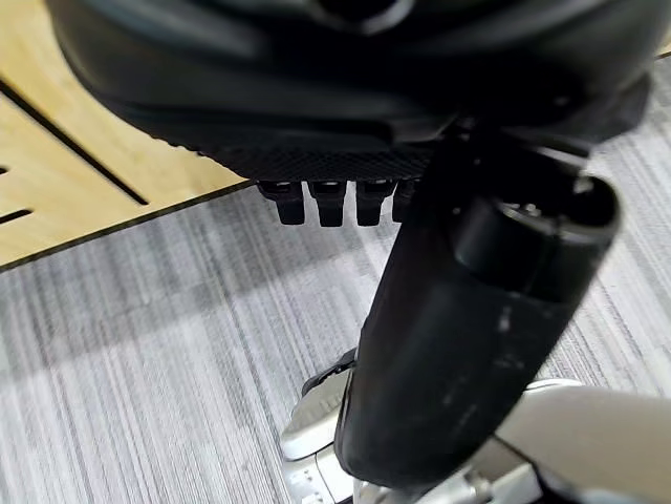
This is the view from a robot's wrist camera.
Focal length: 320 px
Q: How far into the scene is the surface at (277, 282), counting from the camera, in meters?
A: 0.638 m
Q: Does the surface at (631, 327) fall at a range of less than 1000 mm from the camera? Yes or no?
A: yes
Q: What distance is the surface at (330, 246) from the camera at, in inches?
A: 26.0 in
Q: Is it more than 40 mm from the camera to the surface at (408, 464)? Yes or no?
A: yes
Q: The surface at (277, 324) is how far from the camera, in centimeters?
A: 62.1 cm
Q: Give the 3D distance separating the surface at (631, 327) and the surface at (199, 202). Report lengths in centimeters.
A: 93.4 cm
